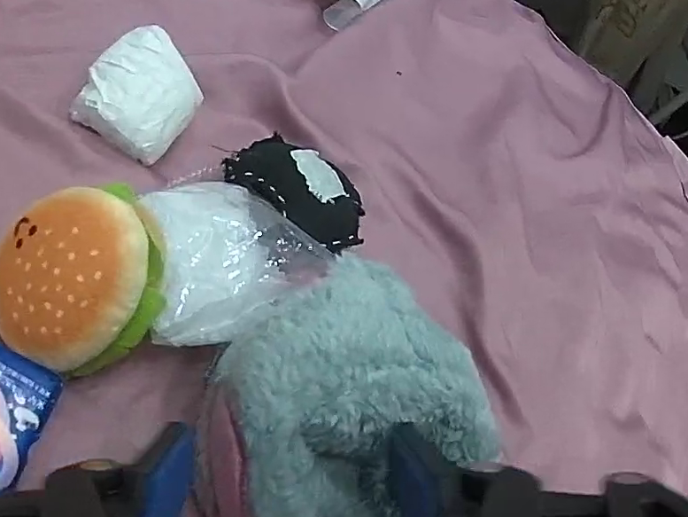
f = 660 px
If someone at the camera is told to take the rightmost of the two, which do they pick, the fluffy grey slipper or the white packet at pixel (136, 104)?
The fluffy grey slipper
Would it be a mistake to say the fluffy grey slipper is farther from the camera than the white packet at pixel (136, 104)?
Yes
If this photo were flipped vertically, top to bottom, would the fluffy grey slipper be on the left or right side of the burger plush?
Right
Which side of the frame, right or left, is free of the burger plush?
Right
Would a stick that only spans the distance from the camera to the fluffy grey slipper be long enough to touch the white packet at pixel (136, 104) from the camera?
No
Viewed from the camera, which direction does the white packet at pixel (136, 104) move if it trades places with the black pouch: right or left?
Right
